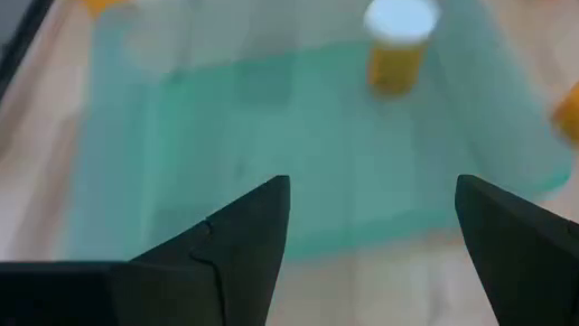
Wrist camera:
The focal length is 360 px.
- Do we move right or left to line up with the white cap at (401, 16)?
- right
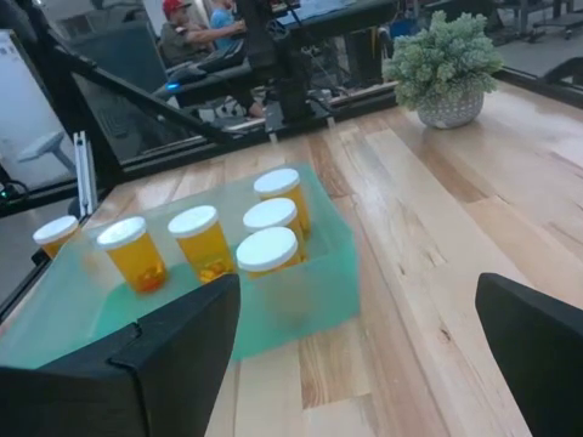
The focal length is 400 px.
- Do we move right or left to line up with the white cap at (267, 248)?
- left
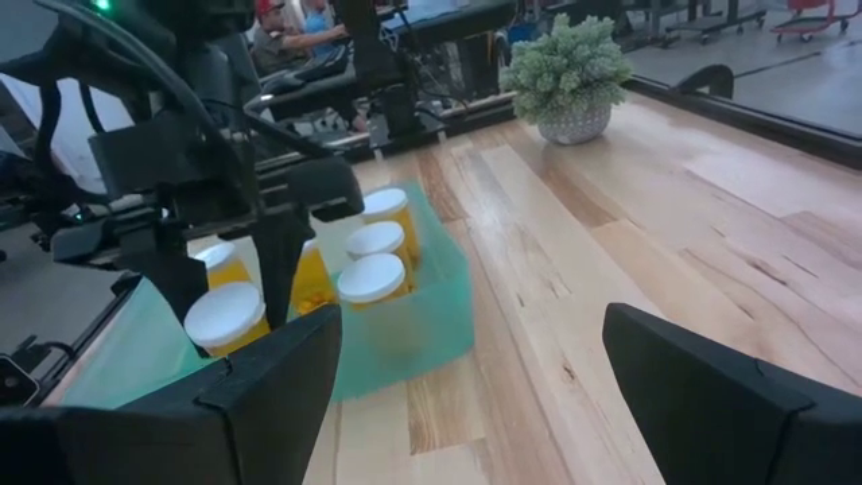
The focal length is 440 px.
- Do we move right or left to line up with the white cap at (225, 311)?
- left
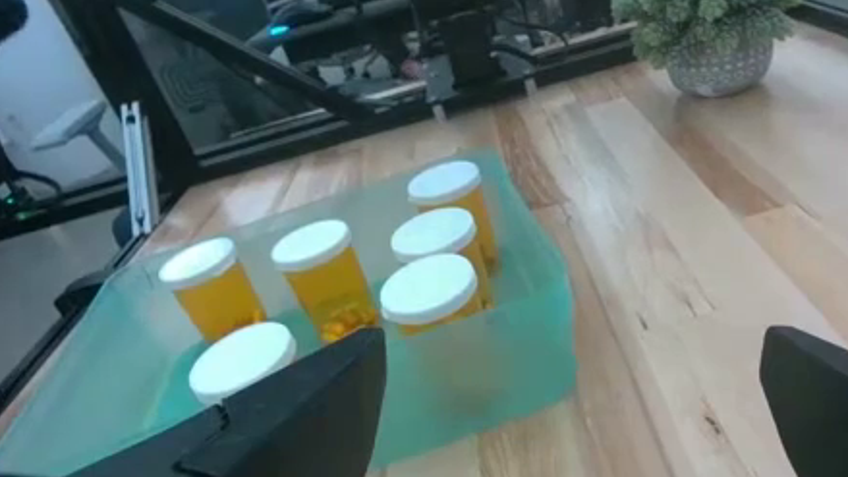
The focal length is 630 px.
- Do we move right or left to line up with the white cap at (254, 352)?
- left
